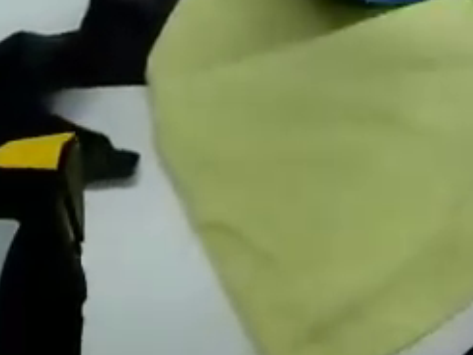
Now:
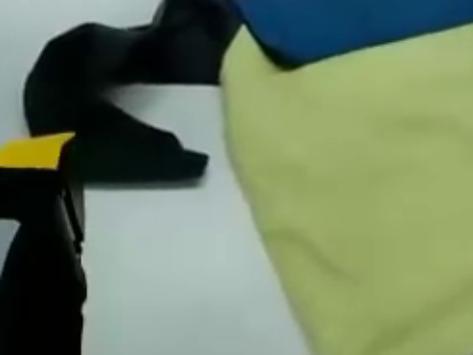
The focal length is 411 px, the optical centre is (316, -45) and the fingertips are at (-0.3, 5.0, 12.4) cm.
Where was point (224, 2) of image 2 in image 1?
[149, 3]
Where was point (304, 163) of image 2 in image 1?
[233, 157]
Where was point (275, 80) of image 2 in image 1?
[202, 77]
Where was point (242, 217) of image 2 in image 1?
[174, 211]
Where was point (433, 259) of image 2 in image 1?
[367, 248]
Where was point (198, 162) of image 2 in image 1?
[130, 160]
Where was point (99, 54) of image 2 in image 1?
[31, 62]
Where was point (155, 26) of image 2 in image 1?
[83, 30]
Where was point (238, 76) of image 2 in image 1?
[164, 75]
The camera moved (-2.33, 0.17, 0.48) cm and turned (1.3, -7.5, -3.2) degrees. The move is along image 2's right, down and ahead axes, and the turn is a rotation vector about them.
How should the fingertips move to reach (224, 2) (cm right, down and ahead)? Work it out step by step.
Same point in image 1: (149, 3)
Lens distortion: too large to triangulate
Depth by eye ≈ 34.2 cm
Right of the camera ≈ -7.8 cm
Down from the camera ≈ 4.1 cm
From the fingertips = (right, down, depth) − fingertips = (-7.8, 4.1, 34.2) − (-0.3, 5.0, 12.4) = (-7.5, -0.9, 21.8) cm
Is that point where the fingertips would close? no
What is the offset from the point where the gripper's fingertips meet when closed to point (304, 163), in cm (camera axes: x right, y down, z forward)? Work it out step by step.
Same point in image 1: (233, 157)
Lens distortion: too large to triangulate
Depth by eye ≈ 23.9 cm
Right of the camera ≈ -0.8 cm
Down from the camera ≈ 13.3 cm
From the fingertips = (right, down, depth) − fingertips = (-0.8, 13.3, 23.9) − (-0.3, 5.0, 12.4) = (-0.5, 8.3, 11.5) cm
Is that point where the fingertips would close? no
